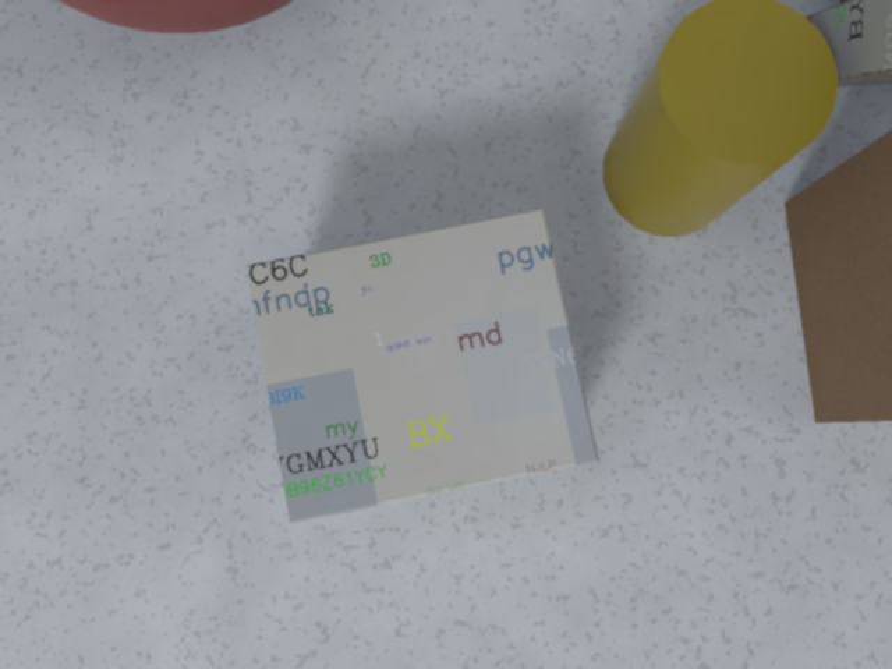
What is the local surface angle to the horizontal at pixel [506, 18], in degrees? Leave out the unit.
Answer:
0
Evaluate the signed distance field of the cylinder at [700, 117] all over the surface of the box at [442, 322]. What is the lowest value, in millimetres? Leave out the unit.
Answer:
41
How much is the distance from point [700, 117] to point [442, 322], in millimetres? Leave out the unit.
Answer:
92
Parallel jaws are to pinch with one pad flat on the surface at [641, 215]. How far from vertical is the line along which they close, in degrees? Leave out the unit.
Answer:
90
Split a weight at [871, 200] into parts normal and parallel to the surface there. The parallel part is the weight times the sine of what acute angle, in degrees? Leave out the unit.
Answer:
90
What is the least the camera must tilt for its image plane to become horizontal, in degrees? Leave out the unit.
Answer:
7
